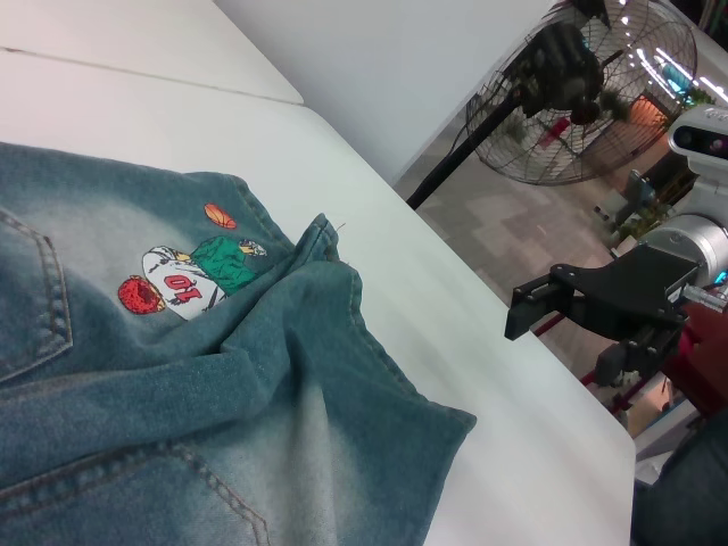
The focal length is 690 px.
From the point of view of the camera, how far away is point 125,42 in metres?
0.67

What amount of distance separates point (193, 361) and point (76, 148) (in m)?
0.23

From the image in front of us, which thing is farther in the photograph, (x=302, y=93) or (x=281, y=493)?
(x=302, y=93)

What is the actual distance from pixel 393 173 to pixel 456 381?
428mm

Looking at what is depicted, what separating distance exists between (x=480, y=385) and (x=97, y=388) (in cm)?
41.4

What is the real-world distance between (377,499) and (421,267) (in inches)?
15.51

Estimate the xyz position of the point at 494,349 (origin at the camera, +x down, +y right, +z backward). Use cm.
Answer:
(7.6, 14.1, -70.9)

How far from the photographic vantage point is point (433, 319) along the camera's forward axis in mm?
662

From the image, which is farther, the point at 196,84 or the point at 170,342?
the point at 196,84

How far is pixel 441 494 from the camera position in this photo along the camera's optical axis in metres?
0.45

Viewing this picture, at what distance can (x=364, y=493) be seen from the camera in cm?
37.9

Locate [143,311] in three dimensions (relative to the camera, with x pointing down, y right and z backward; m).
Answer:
(0.018, -0.106, -0.350)

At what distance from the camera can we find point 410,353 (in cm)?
57.4

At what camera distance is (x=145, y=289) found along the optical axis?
36.4cm

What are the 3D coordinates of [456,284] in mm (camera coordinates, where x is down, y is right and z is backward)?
(10, 114, -781)

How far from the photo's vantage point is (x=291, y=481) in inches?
13.02

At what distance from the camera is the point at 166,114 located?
60.6cm

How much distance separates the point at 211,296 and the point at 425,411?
6.25 inches

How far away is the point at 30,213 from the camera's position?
344 mm

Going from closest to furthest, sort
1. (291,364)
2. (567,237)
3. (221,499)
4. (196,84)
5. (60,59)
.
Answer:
(221,499) → (291,364) → (60,59) → (196,84) → (567,237)

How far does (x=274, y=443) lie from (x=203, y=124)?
15.18 inches

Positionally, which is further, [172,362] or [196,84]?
[196,84]

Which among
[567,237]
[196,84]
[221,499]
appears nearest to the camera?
[221,499]
